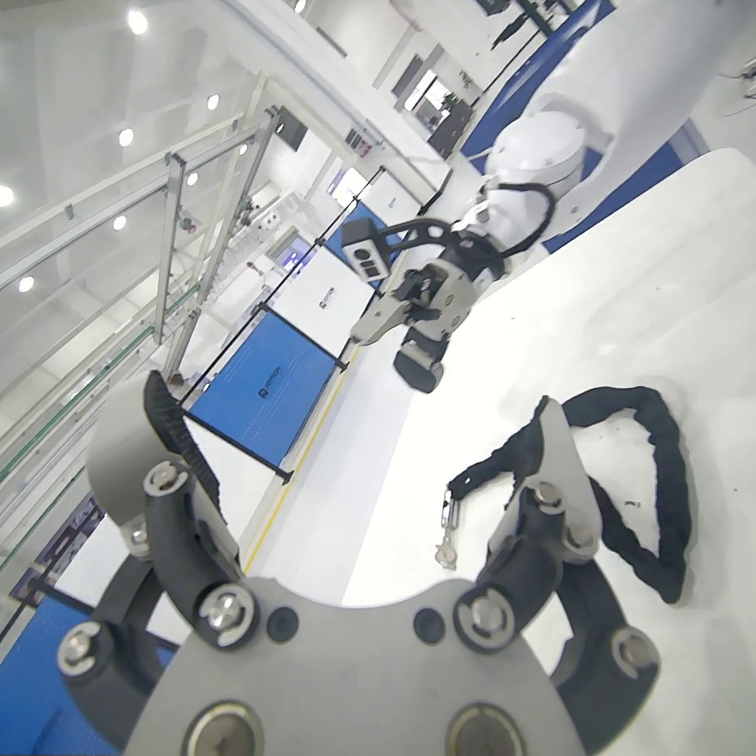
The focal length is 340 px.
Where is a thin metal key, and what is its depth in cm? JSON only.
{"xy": [446, 555], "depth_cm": 39.8}
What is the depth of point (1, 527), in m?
4.068
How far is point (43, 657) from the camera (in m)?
1.955
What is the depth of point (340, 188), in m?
6.095
